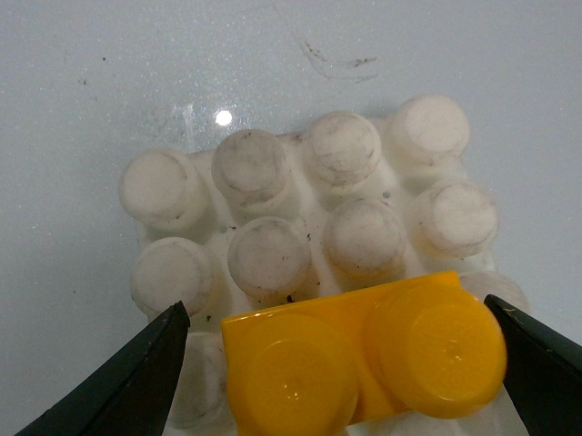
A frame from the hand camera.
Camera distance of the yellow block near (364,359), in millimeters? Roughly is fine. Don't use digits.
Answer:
eighty-six millimetres
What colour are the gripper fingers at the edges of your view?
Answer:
Black
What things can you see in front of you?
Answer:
I can see a yellow-orange brick with two round studs, a white studded base, two black gripper fingers and a light grey surface.
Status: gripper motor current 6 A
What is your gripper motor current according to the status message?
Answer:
The gripper motor current is 6 A.
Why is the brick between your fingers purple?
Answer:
The brick between your fingers isn't purple; it's yellow-orange.
